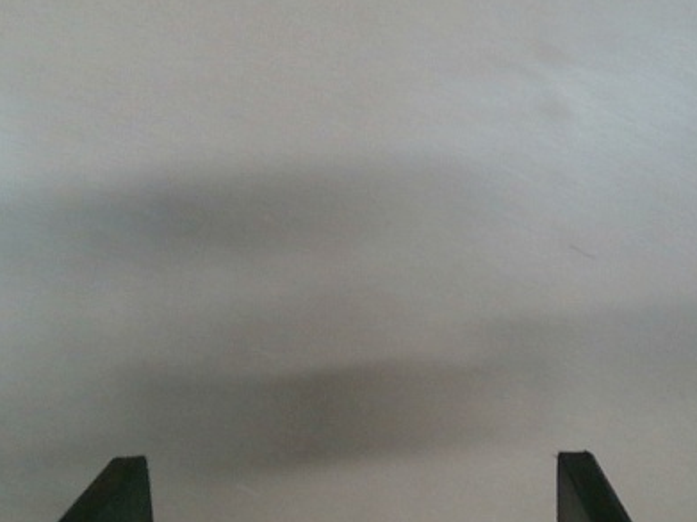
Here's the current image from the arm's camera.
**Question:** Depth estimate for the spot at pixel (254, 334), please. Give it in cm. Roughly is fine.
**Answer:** 27 cm

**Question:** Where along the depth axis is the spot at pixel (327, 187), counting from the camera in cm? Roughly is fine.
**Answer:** 26 cm

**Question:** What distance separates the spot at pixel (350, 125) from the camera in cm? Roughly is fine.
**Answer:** 25 cm

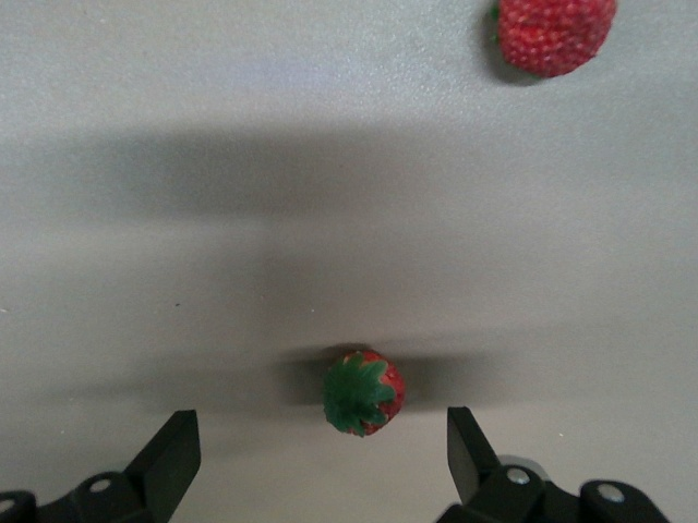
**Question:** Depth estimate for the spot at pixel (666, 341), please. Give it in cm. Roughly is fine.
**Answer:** 17 cm

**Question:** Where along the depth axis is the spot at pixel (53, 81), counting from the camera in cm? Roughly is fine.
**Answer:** 14 cm

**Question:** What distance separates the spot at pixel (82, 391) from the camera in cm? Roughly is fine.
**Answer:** 18 cm

